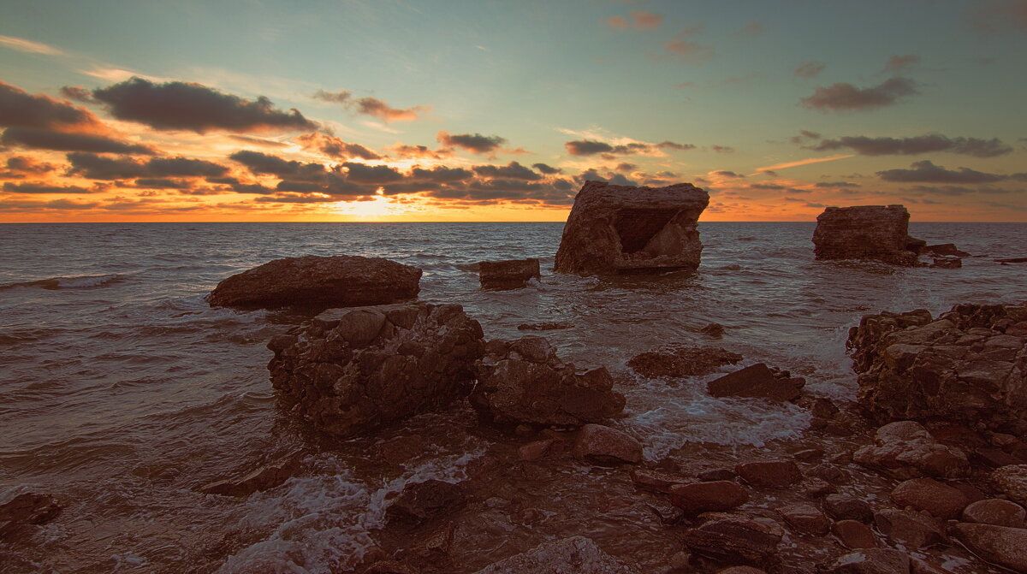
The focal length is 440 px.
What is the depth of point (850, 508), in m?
3.393
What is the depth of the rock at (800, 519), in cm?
325.0
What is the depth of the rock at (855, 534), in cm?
313.5
